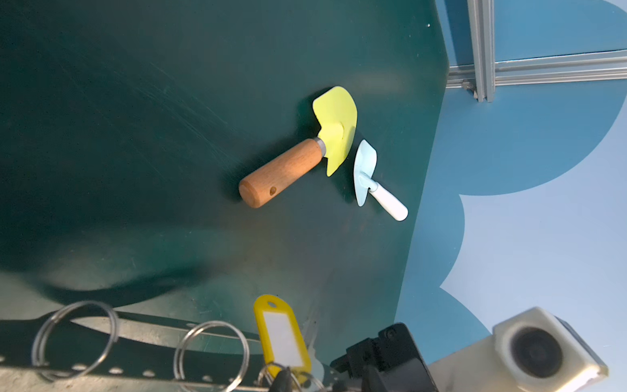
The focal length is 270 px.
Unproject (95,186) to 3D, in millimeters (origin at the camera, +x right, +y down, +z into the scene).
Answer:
(-105, -4, 138)

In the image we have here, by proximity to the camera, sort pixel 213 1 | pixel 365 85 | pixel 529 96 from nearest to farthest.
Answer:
pixel 213 1 < pixel 365 85 < pixel 529 96

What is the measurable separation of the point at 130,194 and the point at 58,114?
4.2 centimetres

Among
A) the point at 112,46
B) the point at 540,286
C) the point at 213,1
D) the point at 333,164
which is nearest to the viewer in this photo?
the point at 112,46

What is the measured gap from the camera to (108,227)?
14.4 cm

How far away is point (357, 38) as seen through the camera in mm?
306

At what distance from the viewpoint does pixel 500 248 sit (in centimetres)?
55.8

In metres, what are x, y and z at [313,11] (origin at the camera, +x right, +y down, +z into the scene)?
(0.001, -0.143, 0.245)

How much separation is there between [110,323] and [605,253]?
2.396 ft

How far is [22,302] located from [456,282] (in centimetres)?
67.1

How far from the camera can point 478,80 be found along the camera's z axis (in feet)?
1.830

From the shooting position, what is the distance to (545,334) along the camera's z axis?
0.119 metres

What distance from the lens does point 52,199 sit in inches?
4.98

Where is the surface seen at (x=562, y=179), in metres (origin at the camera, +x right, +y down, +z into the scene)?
(0.500, -0.030, 0.523)

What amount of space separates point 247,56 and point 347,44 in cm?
13.6

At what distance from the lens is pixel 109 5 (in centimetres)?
13.7

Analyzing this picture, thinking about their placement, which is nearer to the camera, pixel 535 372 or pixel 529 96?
pixel 535 372

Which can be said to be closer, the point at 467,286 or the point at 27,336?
the point at 27,336

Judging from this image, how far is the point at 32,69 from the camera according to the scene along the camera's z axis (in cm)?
12.0

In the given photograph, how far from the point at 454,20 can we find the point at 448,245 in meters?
0.420

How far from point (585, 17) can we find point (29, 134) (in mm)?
691

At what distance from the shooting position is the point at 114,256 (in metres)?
0.147
